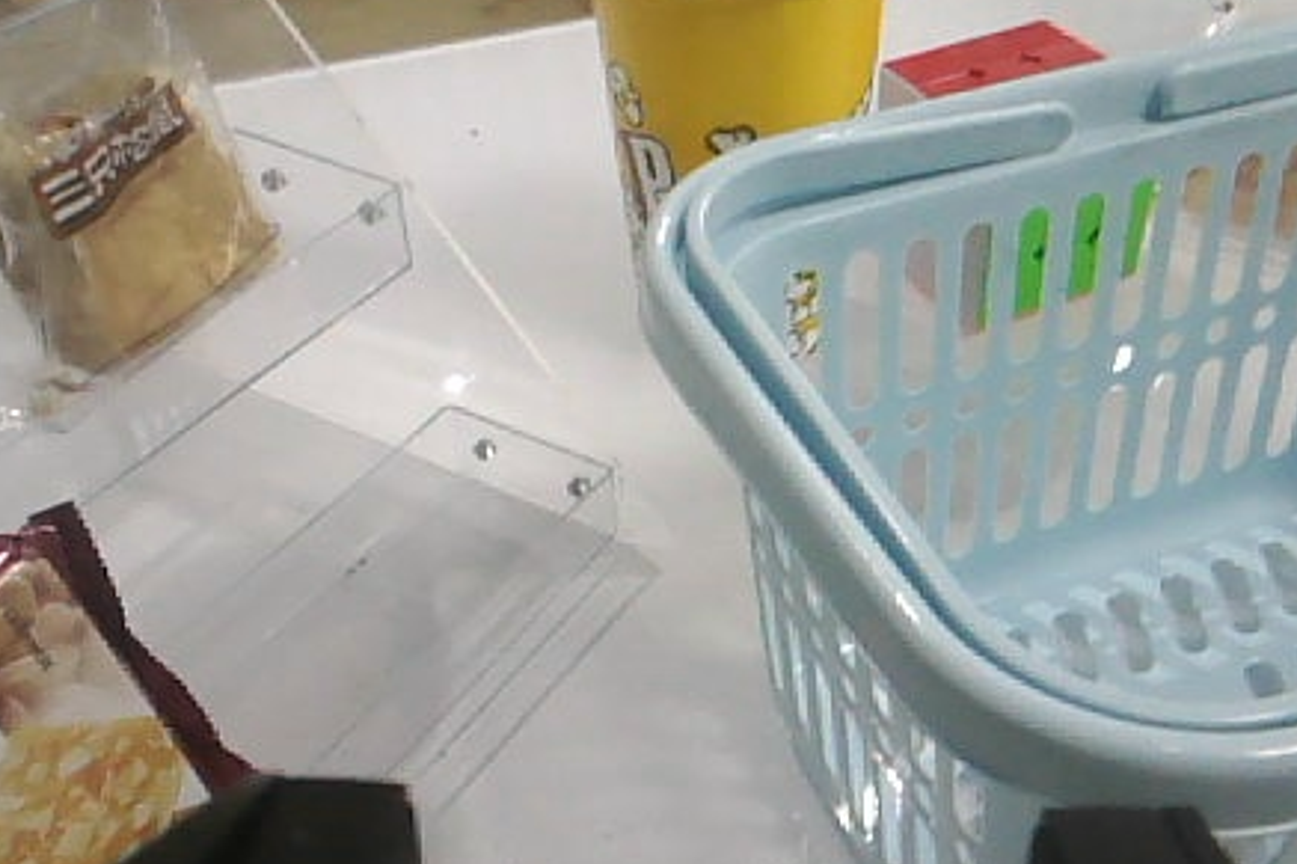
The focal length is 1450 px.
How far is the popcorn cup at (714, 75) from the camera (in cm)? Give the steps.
Physical span: about 9.9 cm
Endpoints: (606, 75), (874, 75)
Apparent span = 874 - 606 = 268 px
Depth = focal length * physical span / apparent span = 1450 * 9.9 / 268 = 53.6 cm
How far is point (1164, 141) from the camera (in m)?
0.427
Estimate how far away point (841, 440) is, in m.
0.299
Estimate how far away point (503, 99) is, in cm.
80.7
